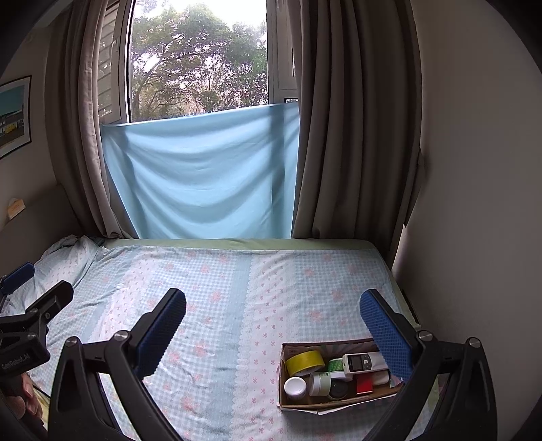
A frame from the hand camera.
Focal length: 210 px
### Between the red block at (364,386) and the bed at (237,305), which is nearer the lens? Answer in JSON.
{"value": "red block"}

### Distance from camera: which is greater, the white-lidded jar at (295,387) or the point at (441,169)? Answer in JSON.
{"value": "point at (441,169)"}

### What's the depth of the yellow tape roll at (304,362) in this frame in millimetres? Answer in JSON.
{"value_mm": 427}

